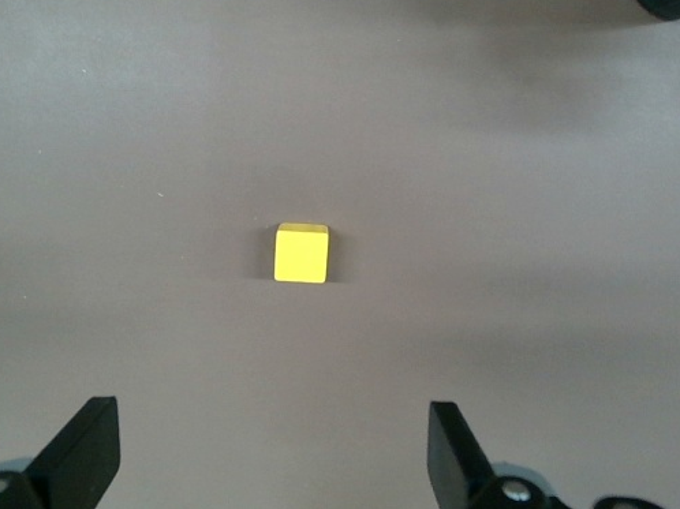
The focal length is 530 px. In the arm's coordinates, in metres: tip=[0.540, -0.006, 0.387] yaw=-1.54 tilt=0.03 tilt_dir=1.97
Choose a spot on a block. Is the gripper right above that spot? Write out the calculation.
Block: pixel (299, 253)
Going straight down, the gripper lands at: (307, 240)
Gap right in the picture ≈ -0.007 m
Gap up in the picture ≈ -0.013 m
Picture right, in the arm's axes = (cos(yaw), sin(yaw)) = (cos(-1.54), sin(-1.54)) = (0.031, -1.000)
Picture up, in the arm's axes = (-sin(yaw), cos(yaw)) = (1.000, 0.031)
Move = gap right × picture right + gap up × picture up = -0.007 × (0.031, -1.000) + (-0.013) × (1.000, 0.031) = (-0.013, 0.007) m
New position = tip + move = (0.540, -0.006) + (-0.013, 0.007) = (0.527, 0.001) m
Length of the move = √((-0.013)² + 0.007²) = 0.015 m
Lined up (within 0.02 m)? 0.015 < 0.02, so yes
